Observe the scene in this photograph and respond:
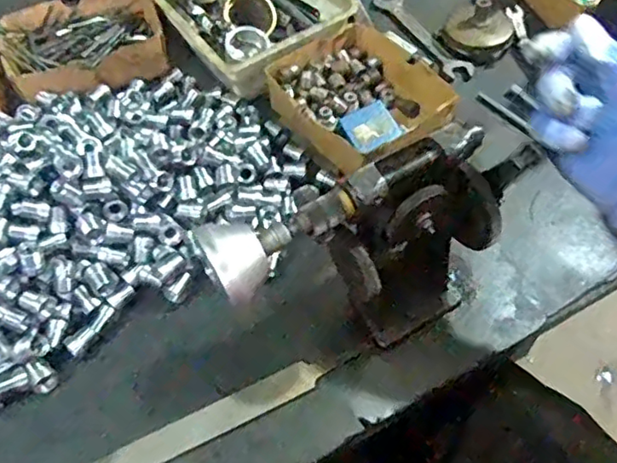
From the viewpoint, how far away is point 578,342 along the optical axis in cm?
112.7

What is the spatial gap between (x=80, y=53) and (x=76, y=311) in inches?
12.93

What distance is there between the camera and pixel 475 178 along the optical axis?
1.362 ft

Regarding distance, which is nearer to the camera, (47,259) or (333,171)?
(47,259)

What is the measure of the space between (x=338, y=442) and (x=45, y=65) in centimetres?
50.8

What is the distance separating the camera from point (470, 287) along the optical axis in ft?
1.69

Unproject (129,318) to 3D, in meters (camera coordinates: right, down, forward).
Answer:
(-0.151, 0.073, 0.507)

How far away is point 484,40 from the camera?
669 mm

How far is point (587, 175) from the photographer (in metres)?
0.39

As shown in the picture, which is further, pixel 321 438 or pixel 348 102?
pixel 348 102

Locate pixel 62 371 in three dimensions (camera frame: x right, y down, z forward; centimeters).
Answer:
(-19.5, 11.1, 48.0)

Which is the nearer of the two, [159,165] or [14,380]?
[14,380]

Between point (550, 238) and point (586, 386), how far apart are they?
0.68m

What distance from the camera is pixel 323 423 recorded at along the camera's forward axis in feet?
1.51

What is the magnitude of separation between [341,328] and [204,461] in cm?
14.5

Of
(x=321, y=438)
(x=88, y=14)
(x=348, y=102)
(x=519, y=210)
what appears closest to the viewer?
(x=321, y=438)

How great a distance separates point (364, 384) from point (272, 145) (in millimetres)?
259

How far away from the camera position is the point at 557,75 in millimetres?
374

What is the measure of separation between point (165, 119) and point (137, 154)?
97 mm

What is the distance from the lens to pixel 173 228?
1.740ft

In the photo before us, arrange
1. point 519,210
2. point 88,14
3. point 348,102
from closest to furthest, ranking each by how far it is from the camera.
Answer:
point 519,210 → point 348,102 → point 88,14

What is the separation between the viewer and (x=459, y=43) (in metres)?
0.68

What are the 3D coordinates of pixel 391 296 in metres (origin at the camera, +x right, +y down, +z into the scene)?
(0.070, 0.055, 0.507)
